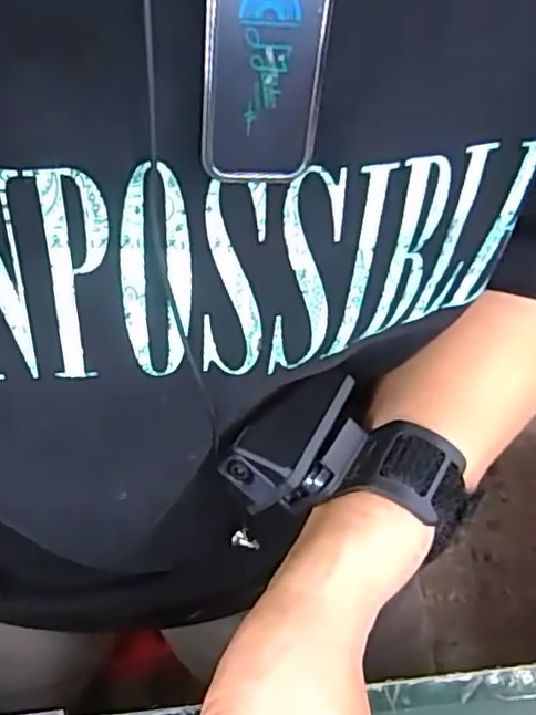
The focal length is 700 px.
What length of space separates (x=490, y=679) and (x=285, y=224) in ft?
0.696

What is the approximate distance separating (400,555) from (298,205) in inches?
4.94

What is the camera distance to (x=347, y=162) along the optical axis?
0.633 feet

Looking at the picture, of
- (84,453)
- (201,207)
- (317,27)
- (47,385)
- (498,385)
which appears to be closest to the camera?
(317,27)

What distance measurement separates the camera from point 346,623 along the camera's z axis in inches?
8.75

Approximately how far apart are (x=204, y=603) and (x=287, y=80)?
12.35 inches

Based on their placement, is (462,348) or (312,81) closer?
(312,81)

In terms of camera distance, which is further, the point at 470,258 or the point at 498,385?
the point at 498,385

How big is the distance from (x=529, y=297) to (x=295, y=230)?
0.144 meters

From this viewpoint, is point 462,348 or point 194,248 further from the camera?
point 462,348

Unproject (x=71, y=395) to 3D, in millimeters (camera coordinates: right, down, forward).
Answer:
(-61, 13, 218)

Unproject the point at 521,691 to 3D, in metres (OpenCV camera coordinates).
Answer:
(0.108, 0.142, 0.280)

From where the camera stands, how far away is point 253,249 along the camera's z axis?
199 mm

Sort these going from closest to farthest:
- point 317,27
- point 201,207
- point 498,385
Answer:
point 317,27 → point 201,207 → point 498,385

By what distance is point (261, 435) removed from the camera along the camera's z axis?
0.266 metres

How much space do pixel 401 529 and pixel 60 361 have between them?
0.130 meters

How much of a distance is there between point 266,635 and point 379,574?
0.157 feet

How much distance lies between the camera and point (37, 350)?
0.682 ft

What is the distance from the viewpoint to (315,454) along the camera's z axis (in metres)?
0.270

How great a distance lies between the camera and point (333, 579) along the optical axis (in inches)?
8.95

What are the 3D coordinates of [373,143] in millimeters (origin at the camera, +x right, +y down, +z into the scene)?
(27, -52, 193)

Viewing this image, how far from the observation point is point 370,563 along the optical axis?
236mm

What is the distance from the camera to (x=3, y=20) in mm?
157
